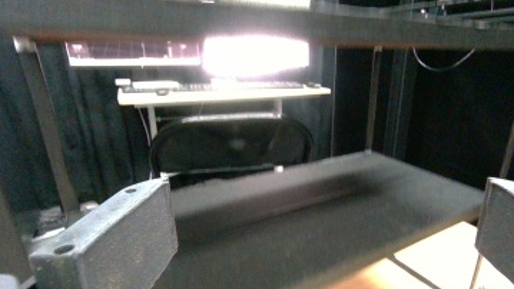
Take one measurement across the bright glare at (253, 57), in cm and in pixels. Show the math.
Actual size ≈ 69.7 cm
Opposite edges: (202, 57), (308, 57)
Size in the image = 308 - 202 = 106 px
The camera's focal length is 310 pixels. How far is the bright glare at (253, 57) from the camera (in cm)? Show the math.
Distance = focal length * actual size / size in the image = 310 * 69.7 / 106 = 203.8 cm
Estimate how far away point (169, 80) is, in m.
1.869
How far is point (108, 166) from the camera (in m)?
1.900
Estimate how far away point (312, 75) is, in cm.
232.4
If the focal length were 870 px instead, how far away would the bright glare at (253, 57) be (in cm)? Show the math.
Distance = focal length * actual size / size in the image = 870 * 69.7 / 106 = 572.1 cm
